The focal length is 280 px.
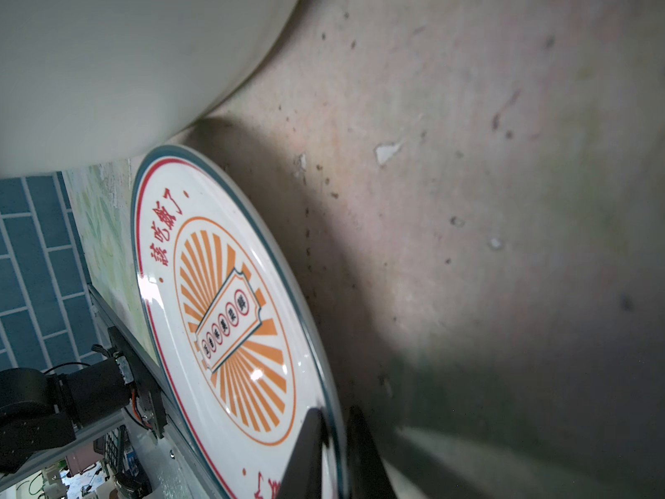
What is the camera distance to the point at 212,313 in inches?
5.61

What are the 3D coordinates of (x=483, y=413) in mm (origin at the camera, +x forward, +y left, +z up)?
(64, -35, -36)

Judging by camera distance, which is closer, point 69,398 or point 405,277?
point 405,277

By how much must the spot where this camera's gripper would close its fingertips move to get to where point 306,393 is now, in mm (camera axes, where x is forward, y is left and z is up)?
(5, 7, 7)

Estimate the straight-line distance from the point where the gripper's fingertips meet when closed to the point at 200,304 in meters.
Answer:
0.09

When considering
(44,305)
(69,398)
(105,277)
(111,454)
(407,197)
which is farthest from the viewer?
(111,454)

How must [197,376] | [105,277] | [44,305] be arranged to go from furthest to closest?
[44,305] > [105,277] > [197,376]

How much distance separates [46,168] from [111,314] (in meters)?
0.45

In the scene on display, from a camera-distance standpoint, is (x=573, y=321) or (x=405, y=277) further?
(x=405, y=277)

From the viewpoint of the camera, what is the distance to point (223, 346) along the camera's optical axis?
14.2cm

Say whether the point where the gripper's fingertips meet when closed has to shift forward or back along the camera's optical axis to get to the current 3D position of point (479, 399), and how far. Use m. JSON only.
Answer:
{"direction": "back", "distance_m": 0.028}

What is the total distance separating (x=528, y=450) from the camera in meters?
0.06

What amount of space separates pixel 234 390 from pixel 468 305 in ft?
0.43

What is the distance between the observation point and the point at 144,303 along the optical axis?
0.657 ft

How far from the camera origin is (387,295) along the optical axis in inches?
2.94

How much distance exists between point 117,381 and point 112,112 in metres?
0.39

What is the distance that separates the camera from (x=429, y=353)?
70 mm

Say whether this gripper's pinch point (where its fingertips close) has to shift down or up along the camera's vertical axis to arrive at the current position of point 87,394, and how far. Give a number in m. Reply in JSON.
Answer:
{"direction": "down", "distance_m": 0.102}

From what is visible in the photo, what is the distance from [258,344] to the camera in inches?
4.60

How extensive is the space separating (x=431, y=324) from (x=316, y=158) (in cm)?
5.3

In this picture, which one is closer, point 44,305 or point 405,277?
point 405,277

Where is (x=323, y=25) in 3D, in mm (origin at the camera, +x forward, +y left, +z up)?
(73, 2, 53)

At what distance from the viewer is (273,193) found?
0.10m

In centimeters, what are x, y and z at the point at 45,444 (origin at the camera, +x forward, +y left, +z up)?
(27.9, 29.7, -18.8)

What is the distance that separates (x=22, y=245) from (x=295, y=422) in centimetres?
65.7

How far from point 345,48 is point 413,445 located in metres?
0.10

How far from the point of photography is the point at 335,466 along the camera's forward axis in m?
0.08
